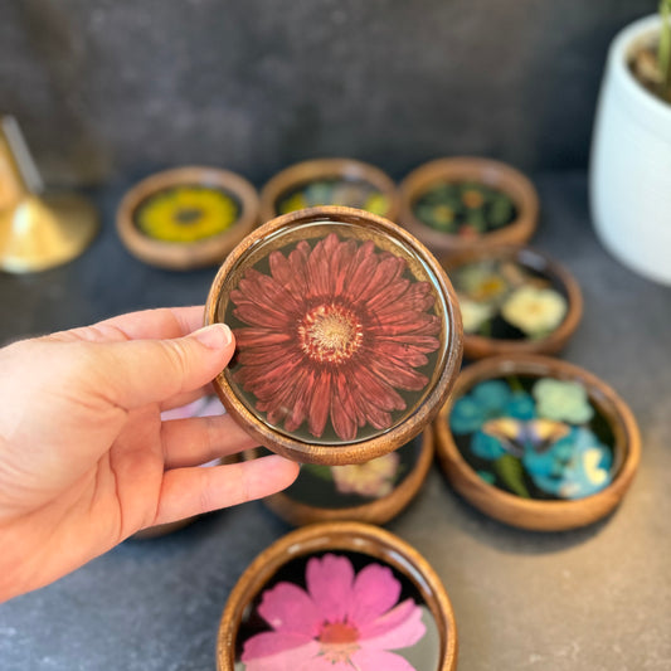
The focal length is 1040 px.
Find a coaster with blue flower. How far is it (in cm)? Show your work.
Position in the image: (536, 443)
Opposite edges: (441, 413), (635, 471)
Apparent span = √((635 − 441)² + (471 − 413)²) = 202 px
Actual span ≈ 10.0 cm
Depth = focal length × actual span ÷ apparent span = 1040 × 10.0 ÷ 202 = 51.5 cm
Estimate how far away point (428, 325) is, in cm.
44.1
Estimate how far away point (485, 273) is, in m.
0.60
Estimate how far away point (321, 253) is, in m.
0.45
